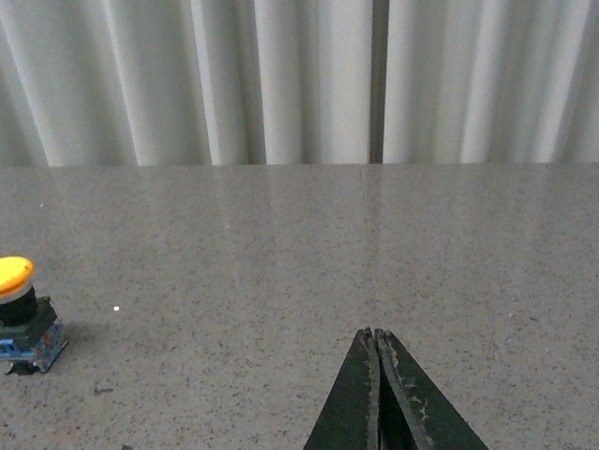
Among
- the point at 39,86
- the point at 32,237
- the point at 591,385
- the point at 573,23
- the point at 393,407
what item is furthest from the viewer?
the point at 39,86

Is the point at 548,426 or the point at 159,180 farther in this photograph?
the point at 159,180

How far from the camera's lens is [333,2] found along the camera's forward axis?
0.598 metres

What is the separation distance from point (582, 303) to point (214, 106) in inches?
20.74

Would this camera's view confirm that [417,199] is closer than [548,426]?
No

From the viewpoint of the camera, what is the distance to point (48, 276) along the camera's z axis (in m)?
0.435

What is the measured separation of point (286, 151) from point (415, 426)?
0.645 meters

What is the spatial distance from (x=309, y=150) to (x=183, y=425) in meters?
0.503

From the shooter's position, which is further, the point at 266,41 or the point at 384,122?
the point at 384,122

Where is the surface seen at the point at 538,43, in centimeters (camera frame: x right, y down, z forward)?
(33.4, -25.4, 61.4)

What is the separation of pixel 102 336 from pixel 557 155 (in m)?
0.667

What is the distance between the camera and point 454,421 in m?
0.067

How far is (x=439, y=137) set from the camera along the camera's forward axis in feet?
2.246

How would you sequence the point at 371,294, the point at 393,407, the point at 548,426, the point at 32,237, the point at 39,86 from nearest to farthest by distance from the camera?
1. the point at 393,407
2. the point at 548,426
3. the point at 371,294
4. the point at 32,237
5. the point at 39,86

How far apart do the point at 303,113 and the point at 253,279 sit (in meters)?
0.347

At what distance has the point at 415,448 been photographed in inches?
2.49

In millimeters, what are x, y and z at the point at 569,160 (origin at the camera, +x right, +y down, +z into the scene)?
(428, -103, 689)

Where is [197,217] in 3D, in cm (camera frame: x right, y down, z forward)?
(-12.1, -0.8, 53.9)

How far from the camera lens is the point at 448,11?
0.601m

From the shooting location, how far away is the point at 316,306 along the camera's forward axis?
37.9 cm

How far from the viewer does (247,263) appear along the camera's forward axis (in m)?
0.443

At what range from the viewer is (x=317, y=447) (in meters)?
0.063

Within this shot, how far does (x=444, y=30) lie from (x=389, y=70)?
0.091 m
